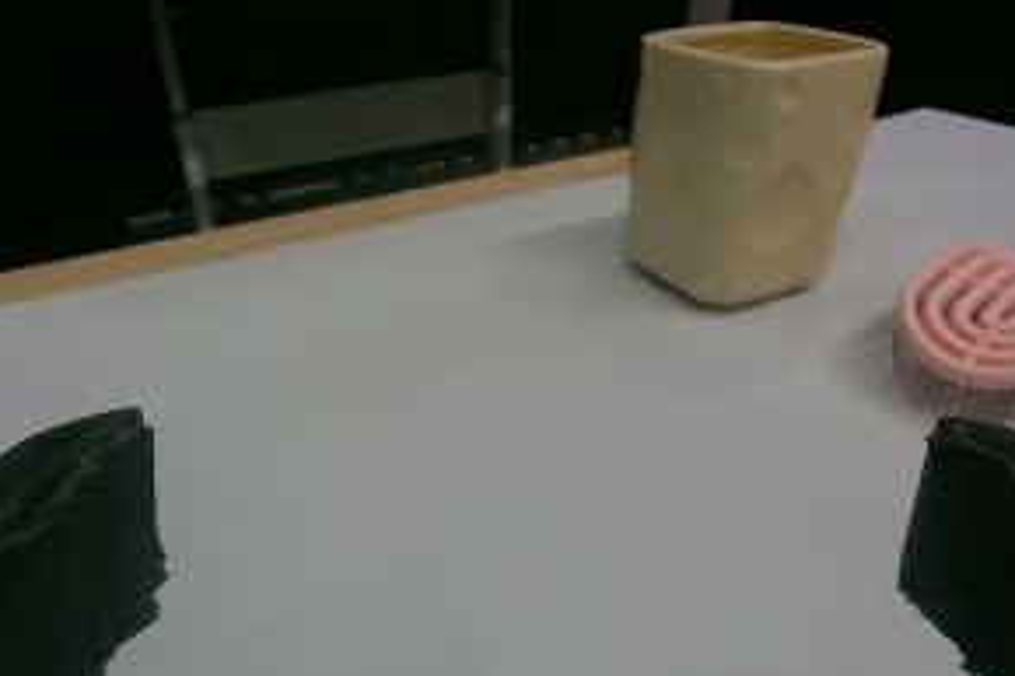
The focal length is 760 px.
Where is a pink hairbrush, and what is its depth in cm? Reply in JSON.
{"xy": [1013, 323], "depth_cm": 28.7}
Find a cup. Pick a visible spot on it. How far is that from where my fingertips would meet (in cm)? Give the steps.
Where the fingertips would meet: pixel (523, 465), depth ≈ 11.4 cm
Cup: pixel (761, 89), depth ≈ 29.8 cm
Forward = object depth - fingertip depth = 29.8 - 11.4 = 18.4 cm
Right of the fingertips ≈ 11.0 cm
Down from the fingertips ≈ -13.6 cm
Distance = sqrt(forward^2 + right^2 + down^2) = sqrt(18.4^2 + 11.0^2 + (-13.6)^2) = 25.4 cm
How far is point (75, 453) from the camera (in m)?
0.077
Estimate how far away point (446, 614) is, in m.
0.220
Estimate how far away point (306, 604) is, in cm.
22.3
